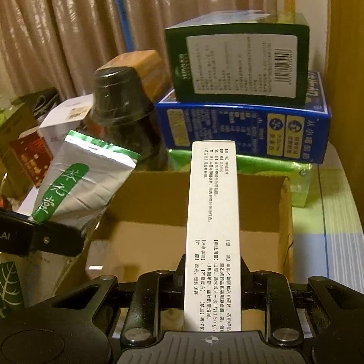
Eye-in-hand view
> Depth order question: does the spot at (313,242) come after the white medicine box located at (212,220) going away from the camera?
Yes.
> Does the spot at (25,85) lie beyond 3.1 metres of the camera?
No.
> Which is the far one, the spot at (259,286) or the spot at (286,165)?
Ranking the spot at (259,286) and the spot at (286,165) by depth, the farther comes out as the spot at (286,165).
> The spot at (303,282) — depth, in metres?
The camera's distance to the spot at (303,282) comes out to 0.327 metres.
